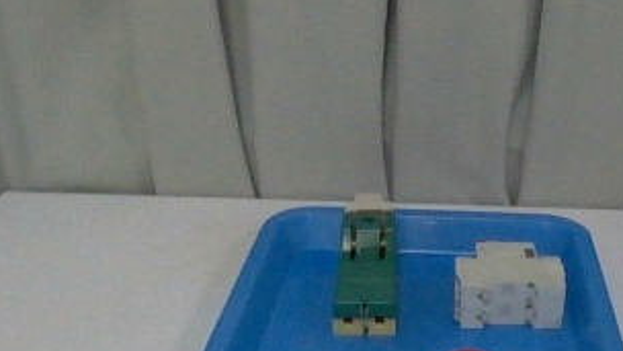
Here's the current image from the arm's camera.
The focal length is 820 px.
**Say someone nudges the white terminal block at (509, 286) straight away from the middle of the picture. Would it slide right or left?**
Right

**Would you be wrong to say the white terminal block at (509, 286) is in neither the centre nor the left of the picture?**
No

